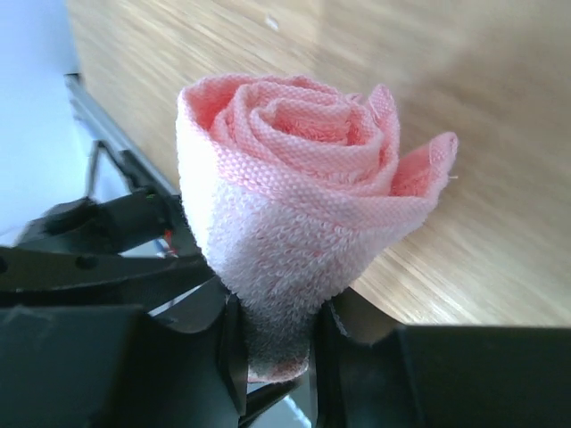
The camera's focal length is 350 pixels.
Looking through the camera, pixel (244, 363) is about 107 millimeters away.
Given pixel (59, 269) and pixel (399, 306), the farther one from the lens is pixel (399, 306).
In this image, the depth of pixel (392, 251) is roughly 197 millimeters.
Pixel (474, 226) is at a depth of 155 millimeters.
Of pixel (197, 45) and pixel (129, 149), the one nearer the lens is pixel (197, 45).
